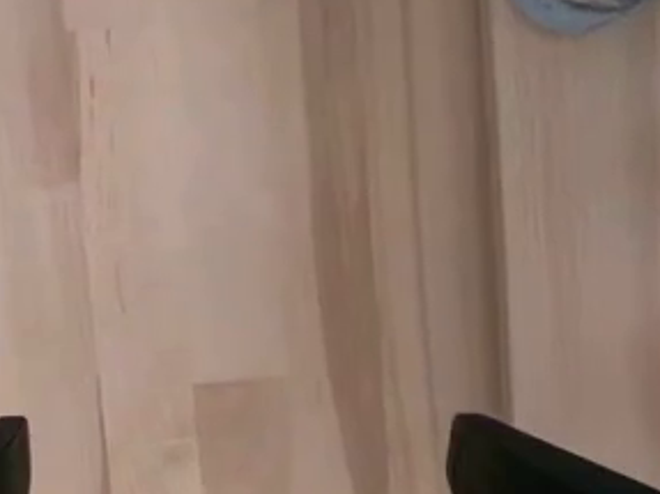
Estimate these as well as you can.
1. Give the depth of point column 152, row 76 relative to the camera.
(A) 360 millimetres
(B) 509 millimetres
(A) 360 millimetres
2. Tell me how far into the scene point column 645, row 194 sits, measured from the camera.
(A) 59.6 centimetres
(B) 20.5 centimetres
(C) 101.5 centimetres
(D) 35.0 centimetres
(D) 35.0 centimetres
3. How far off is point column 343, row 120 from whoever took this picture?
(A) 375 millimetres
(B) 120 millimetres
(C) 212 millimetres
(A) 375 millimetres
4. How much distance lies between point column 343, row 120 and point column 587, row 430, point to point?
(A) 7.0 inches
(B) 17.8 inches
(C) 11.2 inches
(A) 7.0 inches
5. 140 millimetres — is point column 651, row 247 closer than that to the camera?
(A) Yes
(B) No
(B) No
